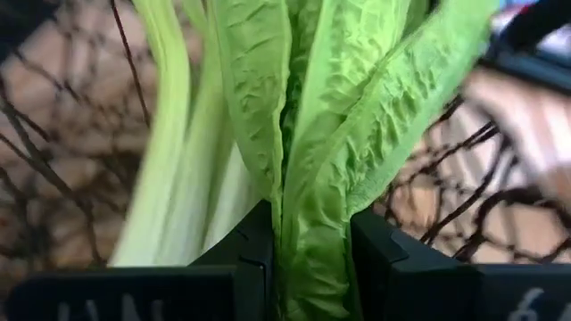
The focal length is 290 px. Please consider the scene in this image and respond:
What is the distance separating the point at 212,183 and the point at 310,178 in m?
0.071

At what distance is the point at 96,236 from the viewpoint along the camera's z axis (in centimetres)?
19.2

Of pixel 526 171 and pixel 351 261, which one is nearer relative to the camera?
pixel 351 261

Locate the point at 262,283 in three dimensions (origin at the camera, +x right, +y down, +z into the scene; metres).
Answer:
(-0.005, 0.026, 0.061)

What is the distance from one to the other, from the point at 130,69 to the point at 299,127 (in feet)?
0.765

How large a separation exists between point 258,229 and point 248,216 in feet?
0.033

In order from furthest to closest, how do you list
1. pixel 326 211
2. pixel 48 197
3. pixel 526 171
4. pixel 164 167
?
pixel 526 171
pixel 48 197
pixel 164 167
pixel 326 211

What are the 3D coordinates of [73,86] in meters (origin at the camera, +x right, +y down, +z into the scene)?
(-0.172, -0.061, 0.233)

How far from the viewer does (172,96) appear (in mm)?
125

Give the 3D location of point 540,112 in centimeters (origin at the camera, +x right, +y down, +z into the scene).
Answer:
(31.8, -6.1, 35.7)

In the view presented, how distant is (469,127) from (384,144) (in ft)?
0.982

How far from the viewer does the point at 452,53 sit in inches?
3.39

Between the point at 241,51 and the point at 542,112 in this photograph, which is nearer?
the point at 241,51

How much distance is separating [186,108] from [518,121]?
1.271ft

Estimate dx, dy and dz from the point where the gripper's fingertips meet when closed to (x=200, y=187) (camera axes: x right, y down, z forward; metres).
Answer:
(-0.048, -0.007, 0.020)

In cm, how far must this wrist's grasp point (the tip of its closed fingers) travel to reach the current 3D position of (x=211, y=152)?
5.5

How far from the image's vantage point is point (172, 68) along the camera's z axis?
12.6 cm

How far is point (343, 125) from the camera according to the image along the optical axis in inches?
2.96

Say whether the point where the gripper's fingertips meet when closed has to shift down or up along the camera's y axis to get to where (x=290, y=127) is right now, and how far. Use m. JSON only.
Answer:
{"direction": "up", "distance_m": 0.028}

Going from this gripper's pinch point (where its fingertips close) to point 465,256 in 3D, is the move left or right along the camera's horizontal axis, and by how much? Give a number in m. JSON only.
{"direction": "right", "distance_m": 0.143}

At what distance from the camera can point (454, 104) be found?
0.331m

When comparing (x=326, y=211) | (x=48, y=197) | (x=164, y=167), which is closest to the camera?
(x=326, y=211)

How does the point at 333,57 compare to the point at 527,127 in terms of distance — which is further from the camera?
the point at 527,127

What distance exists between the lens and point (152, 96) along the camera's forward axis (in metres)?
0.242

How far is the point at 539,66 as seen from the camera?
15.17 inches

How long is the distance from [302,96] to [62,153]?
212mm

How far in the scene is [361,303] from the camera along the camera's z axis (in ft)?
0.244
